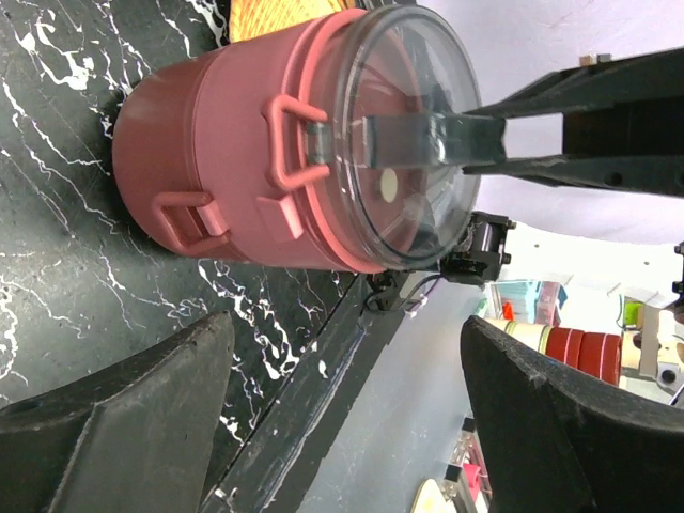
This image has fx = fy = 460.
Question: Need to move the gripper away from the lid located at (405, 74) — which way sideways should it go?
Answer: Left

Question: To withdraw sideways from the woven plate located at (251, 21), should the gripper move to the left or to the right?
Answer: Right

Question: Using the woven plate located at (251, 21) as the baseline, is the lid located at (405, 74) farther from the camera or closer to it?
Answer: Closer

